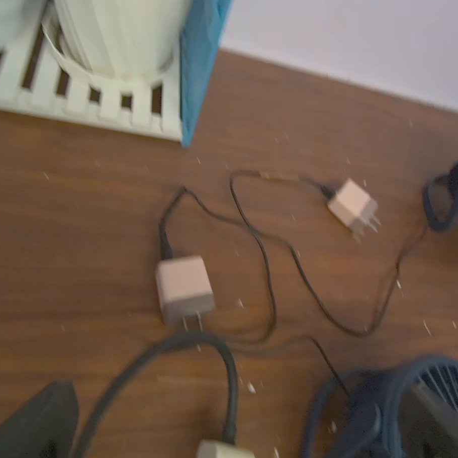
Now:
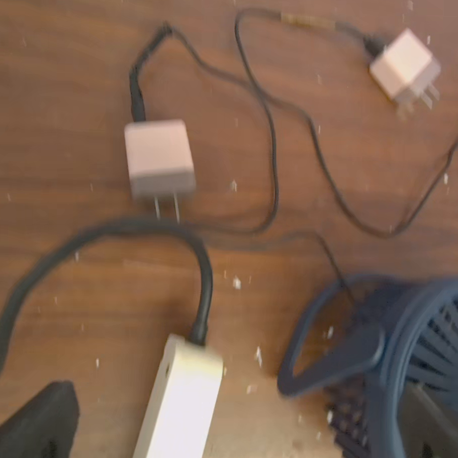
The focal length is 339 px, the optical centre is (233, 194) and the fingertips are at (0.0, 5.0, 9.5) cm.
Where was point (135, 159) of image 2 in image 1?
[168, 288]
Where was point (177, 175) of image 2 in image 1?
[201, 298]
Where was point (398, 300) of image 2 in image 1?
[382, 381]
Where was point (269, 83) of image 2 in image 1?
[258, 222]
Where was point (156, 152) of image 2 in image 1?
[183, 281]
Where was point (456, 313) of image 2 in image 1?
[426, 385]
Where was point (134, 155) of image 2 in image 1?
[167, 285]
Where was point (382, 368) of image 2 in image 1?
[383, 437]
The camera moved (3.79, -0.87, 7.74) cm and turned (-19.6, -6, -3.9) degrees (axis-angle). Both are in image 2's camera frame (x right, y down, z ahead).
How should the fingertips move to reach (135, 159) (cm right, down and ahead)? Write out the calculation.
Same point in image 1: (168, 288)
Lens distortion: small
With the camera's turn undone = (168, 288) rotated by (19.6, 6, 3.9) degrees = (204, 166)
Shift in x = 204 - 135 = 69 px
Pixels from centre = 204 - 233 = -29 px
Depth = (focal length * move right - pixels from centre * move ahead) / shift = (339 * 3.79 - (-29) * 7.74) / 69 = (1284.81 - (-224.46)) / 69 = 1509.27 / 69 = 21.9 cm
Right of the camera = (x - centre x) * depth / focal length = (135 - 233) * 21.9 / 339 = -6.3 cm
Down from the camera = (y - centre y) * depth / focal length = (159 - 194) * 21.9 / 339 = -2.3 cm
Offset = (right, down, depth) - fingertips = (-6.3, -2.3, 21.9) - (0.0, 5.0, 9.5) = (-6.3, -7.3, 12.4) cm
Would closing now pinch that exact spot? no
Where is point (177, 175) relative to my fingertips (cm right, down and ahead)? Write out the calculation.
Same point in image 1: (201, 298)
Lens distortion: small
With the camera's turn undone = (201, 298) rotated by (19.6, 6, 3.9) degrees = (235, 178)
Shift in x = 235 - 177 = 58 px
Pixels from centre = 235 - 233 = 2 px
Depth = (focal length * move right - pixels from centre * move ahead) / shift = (339 * 3.79 - 2 * 7.74) / 58 = (1284.81 - 15.48) / 58 = 1269.33 / 58 = 21.9 cm
Right of the camera = (x - centre x) * depth / focal length = (177 - 233) * 21.9 / 339 = -3.6 cm
Down from the camera = (y - centre y) * depth / focal length = (175 - 194) * 21.9 / 339 = -1.2 cm
Offset = (right, down, depth) - fingertips = (-3.6, -1.2, 21.9) - (0.0, 5.0, 9.5) = (-3.6, -6.2, 12.4) cm
Would closing now pinch that exact spot? no
